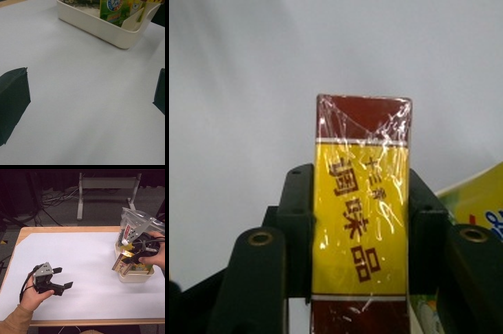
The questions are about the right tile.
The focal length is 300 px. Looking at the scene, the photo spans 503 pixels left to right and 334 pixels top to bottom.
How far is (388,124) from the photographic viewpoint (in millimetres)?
84

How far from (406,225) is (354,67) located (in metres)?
0.297

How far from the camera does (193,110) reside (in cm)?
31.9

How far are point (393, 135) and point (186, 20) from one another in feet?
1.167

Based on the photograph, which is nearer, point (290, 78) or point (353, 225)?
point (353, 225)

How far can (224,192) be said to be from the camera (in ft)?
1.000

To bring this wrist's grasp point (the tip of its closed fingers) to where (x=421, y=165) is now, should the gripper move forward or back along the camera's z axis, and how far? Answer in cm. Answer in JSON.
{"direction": "forward", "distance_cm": 22.0}

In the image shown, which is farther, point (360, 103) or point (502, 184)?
point (502, 184)

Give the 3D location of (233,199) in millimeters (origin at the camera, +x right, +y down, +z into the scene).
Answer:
(-105, 33, 305)

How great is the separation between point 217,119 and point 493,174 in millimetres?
266

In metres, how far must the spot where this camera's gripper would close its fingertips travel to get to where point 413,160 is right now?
0.235

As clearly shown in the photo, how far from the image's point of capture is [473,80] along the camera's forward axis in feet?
1.185

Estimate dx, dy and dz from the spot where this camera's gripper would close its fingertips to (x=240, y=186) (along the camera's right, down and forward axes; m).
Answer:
(-0.102, 0.014, 0.195)

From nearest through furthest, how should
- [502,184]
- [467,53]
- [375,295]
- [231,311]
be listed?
[231,311]
[375,295]
[502,184]
[467,53]

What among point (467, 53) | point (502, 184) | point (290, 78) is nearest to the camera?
point (502, 184)

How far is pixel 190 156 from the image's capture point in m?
0.308

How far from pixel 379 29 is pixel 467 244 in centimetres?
34.5

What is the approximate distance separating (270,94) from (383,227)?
0.924 feet

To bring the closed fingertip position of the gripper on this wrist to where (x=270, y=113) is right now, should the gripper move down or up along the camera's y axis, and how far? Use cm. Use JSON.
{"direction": "up", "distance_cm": 6.5}

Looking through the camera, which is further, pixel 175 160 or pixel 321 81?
pixel 321 81

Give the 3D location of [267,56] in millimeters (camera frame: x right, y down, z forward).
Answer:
(-79, -126, 341)

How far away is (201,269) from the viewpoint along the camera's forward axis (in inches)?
11.33

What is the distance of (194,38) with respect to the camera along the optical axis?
1.102 ft

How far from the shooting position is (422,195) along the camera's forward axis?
0.281ft

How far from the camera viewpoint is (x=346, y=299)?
79mm

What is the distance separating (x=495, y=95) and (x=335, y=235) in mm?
350

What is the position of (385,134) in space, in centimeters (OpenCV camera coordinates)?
(1.3, -0.9, 8.4)
